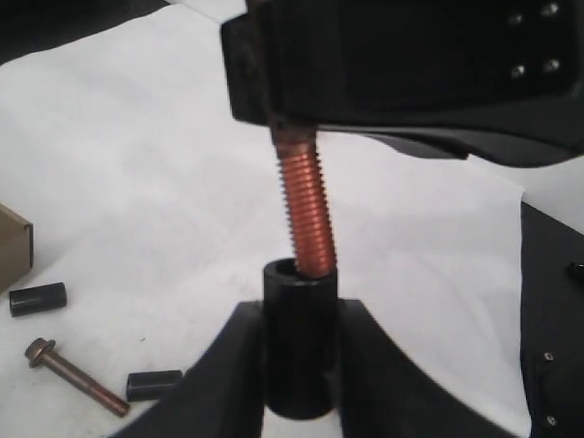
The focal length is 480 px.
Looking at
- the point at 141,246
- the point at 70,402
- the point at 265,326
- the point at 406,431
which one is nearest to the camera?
the point at 406,431

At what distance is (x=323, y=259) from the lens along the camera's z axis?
0.341 feet

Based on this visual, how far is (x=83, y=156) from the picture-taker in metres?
0.430

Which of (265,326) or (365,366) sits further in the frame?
(265,326)

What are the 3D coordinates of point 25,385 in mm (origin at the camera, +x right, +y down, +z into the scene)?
(-160, 100, 294)

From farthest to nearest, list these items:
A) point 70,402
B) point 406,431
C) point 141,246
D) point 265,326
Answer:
1. point 141,246
2. point 70,402
3. point 265,326
4. point 406,431

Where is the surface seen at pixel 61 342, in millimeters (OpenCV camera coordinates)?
(-150, 80, 318)

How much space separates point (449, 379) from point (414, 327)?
0.050 meters

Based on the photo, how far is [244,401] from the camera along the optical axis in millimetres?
83

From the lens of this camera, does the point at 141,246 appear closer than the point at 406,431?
No

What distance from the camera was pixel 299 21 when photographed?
86 mm

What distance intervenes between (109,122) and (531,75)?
17.88 inches

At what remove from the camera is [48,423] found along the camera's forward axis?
0.938ft

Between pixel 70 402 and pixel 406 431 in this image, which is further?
pixel 70 402

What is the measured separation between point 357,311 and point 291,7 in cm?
6.5

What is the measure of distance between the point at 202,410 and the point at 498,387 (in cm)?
41.9

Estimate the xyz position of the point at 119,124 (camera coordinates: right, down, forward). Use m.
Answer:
(-0.171, -0.094, 0.473)

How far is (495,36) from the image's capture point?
7.9 cm

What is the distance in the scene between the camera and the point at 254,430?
10.0 cm

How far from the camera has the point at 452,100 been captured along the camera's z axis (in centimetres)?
8.3

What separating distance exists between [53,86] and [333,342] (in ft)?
1.550

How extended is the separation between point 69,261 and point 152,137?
166mm

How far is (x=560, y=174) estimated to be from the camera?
636mm
